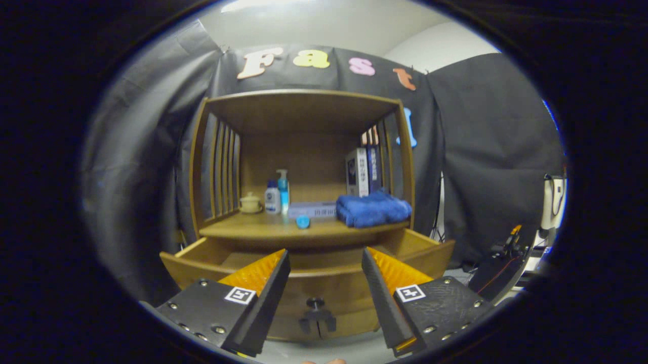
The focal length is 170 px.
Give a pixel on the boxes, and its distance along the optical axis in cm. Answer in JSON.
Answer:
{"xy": [362, 172], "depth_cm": 54.0}

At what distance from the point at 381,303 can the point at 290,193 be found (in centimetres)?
62.4

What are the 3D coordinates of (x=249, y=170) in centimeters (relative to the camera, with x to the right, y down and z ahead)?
(-32.9, -8.8, 63.1)

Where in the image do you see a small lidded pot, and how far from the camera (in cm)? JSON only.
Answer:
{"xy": [250, 202], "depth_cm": 54.7}

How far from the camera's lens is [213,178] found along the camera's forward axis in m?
0.38

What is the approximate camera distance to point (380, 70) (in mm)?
904

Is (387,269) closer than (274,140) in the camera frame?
Yes

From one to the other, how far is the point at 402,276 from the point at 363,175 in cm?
47.2

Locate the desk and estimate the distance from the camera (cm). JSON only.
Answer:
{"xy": [283, 230], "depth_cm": 35.9}

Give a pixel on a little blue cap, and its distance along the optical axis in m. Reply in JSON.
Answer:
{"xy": [302, 221], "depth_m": 0.368}

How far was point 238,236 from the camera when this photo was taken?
1.014ft

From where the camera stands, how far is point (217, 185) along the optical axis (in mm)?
433

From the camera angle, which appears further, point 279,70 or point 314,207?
point 279,70

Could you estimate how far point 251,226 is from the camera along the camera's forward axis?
0.38 metres

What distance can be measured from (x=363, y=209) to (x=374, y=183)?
0.20m

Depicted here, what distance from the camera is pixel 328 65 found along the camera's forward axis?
79.0 centimetres

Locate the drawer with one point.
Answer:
[314, 270]

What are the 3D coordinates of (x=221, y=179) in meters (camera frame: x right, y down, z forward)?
(-0.334, -0.032, 0.440)

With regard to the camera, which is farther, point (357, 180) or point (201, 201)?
point (357, 180)

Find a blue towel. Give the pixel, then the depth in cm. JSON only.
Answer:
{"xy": [372, 208], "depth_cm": 36.0}

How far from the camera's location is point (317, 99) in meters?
0.37

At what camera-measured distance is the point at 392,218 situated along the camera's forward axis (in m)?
0.35

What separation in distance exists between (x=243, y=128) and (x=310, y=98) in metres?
0.32
